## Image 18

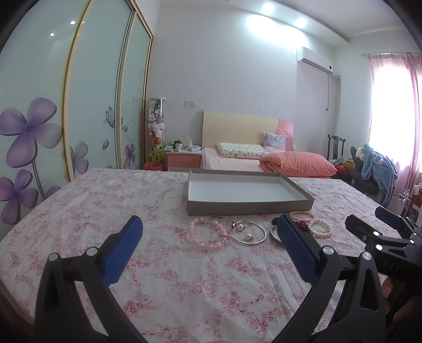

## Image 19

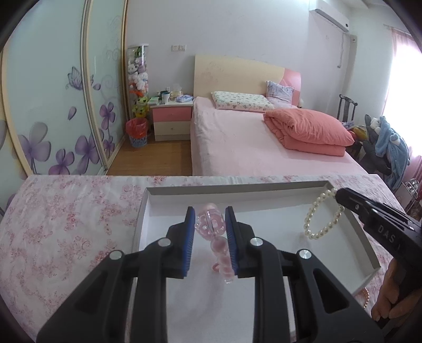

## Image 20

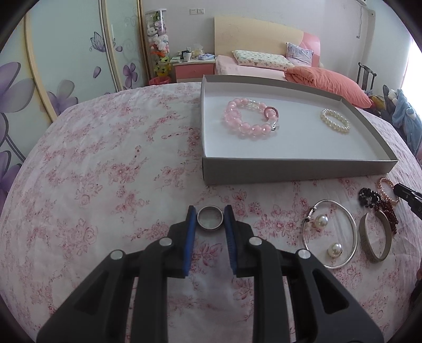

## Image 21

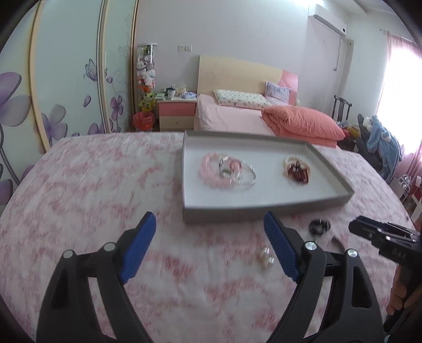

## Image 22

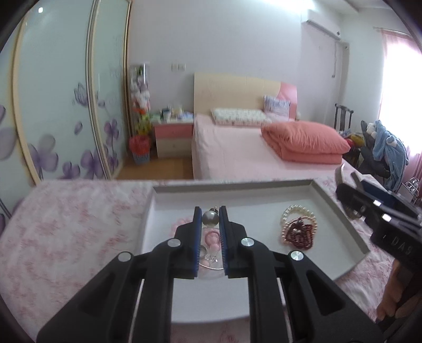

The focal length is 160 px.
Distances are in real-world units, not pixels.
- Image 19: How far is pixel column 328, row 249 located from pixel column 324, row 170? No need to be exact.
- ~3 feet
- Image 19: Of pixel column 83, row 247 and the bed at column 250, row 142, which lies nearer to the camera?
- Pixel column 83, row 247
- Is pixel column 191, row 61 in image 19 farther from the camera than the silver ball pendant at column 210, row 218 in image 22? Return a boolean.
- True
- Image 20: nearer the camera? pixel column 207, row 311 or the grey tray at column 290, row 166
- Pixel column 207, row 311
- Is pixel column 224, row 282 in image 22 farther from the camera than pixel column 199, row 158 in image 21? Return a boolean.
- False
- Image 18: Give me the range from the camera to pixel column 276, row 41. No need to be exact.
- ~6 feet
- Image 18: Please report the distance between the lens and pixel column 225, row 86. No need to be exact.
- ~7 feet
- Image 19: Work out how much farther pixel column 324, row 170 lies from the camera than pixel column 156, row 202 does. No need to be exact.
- ~2 feet
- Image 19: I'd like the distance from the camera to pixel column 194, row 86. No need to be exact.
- ~6 feet
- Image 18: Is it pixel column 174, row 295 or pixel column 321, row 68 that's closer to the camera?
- Pixel column 174, row 295
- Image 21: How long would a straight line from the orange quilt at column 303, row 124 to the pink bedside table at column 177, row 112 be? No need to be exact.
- ~5 feet
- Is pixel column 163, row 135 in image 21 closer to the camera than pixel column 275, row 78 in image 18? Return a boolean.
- True
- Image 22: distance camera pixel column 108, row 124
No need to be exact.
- ~4 feet
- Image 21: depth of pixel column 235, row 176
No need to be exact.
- ~1 foot
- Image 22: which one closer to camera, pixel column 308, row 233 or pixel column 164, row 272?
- Pixel column 164, row 272
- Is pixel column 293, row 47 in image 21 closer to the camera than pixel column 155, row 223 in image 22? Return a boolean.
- False
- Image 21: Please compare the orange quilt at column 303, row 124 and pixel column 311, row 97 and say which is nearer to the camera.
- The orange quilt at column 303, row 124
